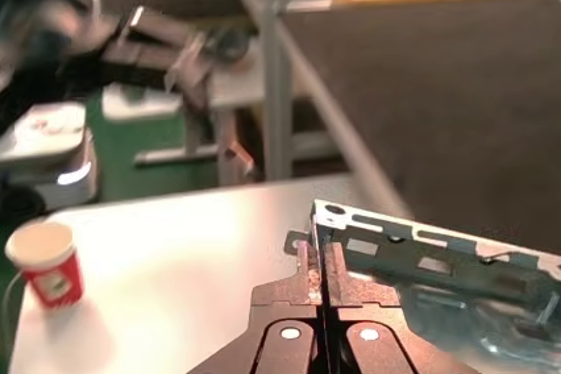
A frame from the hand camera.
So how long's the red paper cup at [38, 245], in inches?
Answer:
Approximately 4.1 in.
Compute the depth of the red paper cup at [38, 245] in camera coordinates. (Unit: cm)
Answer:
66.4 cm, roughly.
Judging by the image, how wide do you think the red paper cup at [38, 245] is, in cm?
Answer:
Just about 6.4 cm.
